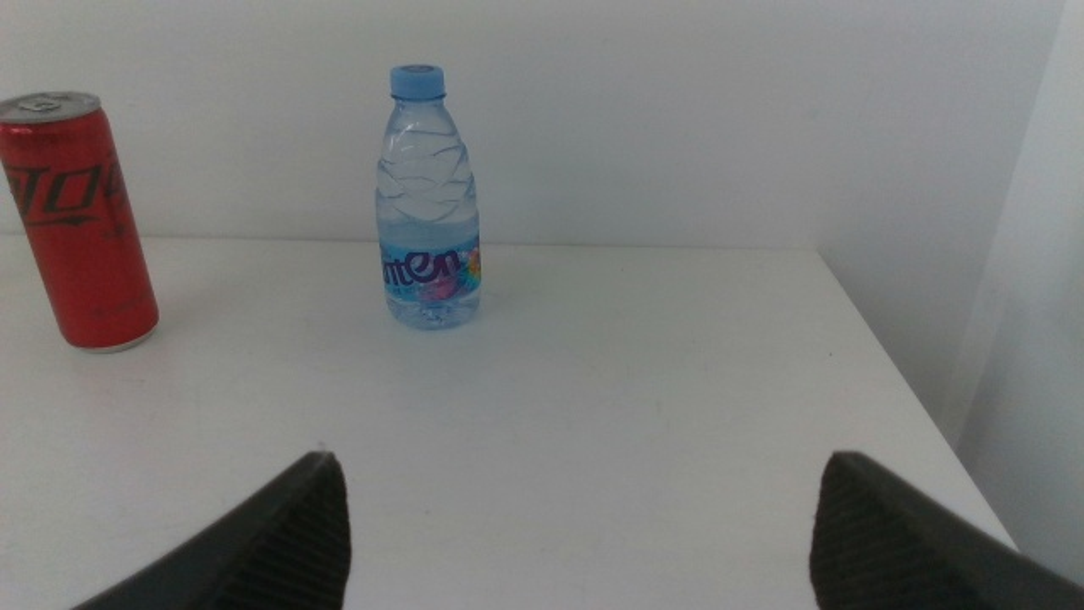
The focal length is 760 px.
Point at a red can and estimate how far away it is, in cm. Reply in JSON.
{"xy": [73, 219], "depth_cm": 44.4}
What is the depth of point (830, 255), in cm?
65.7
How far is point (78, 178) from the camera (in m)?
0.436
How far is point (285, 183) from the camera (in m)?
0.637
